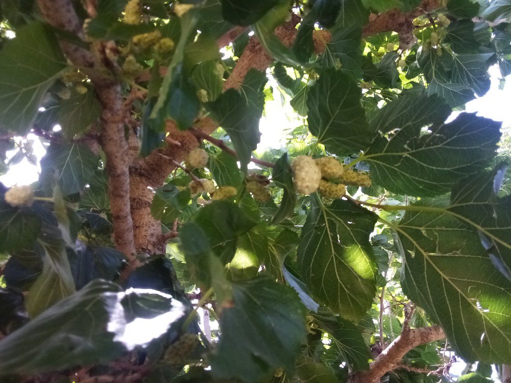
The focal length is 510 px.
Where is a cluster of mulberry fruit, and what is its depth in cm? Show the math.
Pixel: (325, 176)
Edges: (292, 170), (370, 183)
Size in the image = √((370 − 292)² + (183 − 170)²) = 79 px
Real size ≈ 4.5 cm
Depth = focal length × real size ÷ size in the image = 510 × 4.5 ÷ 79 = 29.1 cm
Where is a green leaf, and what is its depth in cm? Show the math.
Pixel: (433, 154)
Edges: (371, 172), (499, 135)
Size in the image = √((499 − 371)² + (172 − 135)²) = 133 px
Real size ≈ 7.8 cm
Depth = focal length × real size ÷ size in the image = 510 × 7.8 ÷ 133 = 29.9 cm
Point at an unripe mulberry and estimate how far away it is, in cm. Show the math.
Pixel: (305, 174)
Edges: (301, 156), (309, 193)
Size in the image = √((309 − 301)² + (193 − 156)²) = 38 px
Real size ≈ 2.1 cm
Depth = focal length × real size ÷ size in the image = 510 × 2.1 ÷ 38 = 28.2 cm
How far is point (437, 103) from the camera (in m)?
0.290
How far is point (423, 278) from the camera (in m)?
0.311
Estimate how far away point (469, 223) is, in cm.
29.4
